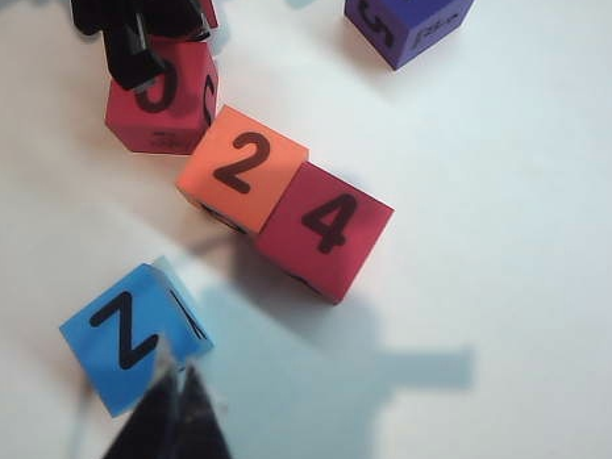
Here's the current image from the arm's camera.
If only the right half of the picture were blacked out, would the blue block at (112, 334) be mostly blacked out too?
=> No
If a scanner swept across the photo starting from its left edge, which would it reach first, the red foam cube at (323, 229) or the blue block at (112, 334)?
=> The blue block
